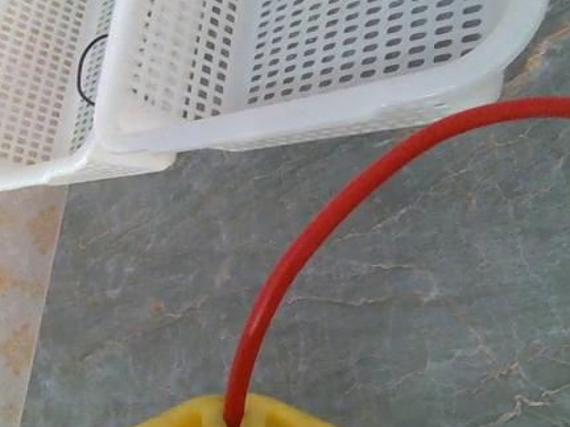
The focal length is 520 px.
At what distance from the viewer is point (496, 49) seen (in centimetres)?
19.7

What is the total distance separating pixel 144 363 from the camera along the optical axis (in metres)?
0.402

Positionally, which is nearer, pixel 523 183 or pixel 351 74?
pixel 523 183

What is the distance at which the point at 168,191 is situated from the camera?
0.442m

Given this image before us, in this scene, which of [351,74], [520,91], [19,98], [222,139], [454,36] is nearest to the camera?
[222,139]

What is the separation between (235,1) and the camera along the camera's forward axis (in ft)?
1.372

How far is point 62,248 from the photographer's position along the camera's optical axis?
515 mm

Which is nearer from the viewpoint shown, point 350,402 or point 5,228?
point 350,402

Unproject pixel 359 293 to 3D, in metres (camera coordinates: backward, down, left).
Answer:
(-0.315, 0.048, -0.044)

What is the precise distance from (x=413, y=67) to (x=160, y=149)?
166 millimetres

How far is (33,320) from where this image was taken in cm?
57.7

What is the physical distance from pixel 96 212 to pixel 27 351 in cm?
20.8

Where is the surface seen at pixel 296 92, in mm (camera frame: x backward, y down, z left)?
(-374, -86, -7)

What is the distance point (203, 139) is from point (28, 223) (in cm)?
40.6

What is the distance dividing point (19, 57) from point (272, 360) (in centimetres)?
43.2

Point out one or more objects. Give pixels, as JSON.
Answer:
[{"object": "red wire", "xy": [339, 199]}]

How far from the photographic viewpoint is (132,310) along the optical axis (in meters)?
0.428

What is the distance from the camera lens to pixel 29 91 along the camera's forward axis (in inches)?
21.21
